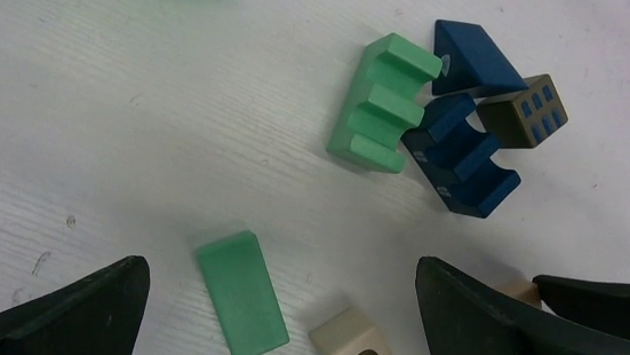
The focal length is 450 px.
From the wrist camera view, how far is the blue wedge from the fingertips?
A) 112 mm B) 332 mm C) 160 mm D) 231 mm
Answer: C) 160 mm
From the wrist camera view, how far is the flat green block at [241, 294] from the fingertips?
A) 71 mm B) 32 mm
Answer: A) 71 mm
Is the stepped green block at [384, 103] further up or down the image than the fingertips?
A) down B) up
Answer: B) up
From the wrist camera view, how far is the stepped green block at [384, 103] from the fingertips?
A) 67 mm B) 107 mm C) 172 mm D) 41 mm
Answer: B) 107 mm
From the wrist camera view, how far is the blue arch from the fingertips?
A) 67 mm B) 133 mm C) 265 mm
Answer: B) 133 mm
